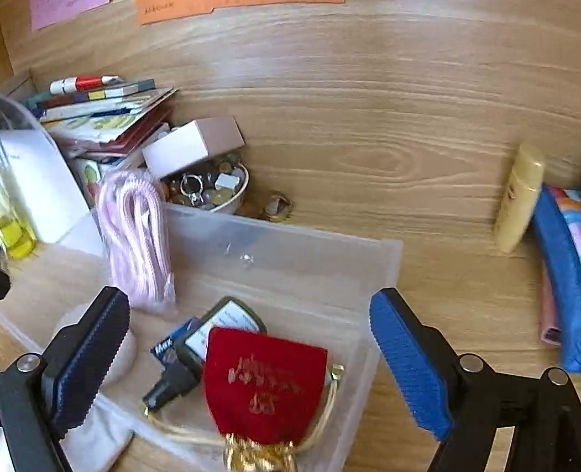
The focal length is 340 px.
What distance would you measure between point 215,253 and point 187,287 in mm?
49

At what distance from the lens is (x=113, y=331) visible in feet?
0.297

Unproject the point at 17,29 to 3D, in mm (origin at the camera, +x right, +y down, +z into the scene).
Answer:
(-366, -278, 288)

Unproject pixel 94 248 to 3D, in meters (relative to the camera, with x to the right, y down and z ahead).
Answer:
(-0.210, 0.017, 0.325)

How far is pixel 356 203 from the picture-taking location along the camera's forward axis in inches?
14.00

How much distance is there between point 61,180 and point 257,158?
0.203 metres

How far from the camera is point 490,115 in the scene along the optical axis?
10.23 inches

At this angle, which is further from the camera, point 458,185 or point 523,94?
point 458,185

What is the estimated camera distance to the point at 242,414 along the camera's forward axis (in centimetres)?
17.2

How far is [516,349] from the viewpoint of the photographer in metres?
0.217

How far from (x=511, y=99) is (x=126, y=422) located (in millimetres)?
398

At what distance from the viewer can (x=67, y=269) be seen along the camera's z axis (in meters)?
0.315

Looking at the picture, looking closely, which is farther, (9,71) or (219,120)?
(9,71)

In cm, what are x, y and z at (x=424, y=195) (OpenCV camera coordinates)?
(13.9, -3.8, 33.1)

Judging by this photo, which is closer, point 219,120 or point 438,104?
point 438,104

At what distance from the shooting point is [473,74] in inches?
9.49

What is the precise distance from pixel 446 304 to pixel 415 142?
14.8 centimetres

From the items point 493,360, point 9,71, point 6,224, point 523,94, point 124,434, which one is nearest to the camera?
point 124,434

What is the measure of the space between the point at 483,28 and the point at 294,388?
30.3cm

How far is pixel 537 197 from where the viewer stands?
240 millimetres

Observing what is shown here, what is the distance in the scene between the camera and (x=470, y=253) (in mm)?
298

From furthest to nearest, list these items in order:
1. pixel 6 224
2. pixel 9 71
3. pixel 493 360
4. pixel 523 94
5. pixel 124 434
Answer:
pixel 9 71, pixel 6 224, pixel 523 94, pixel 493 360, pixel 124 434

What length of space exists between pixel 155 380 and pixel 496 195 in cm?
35.4
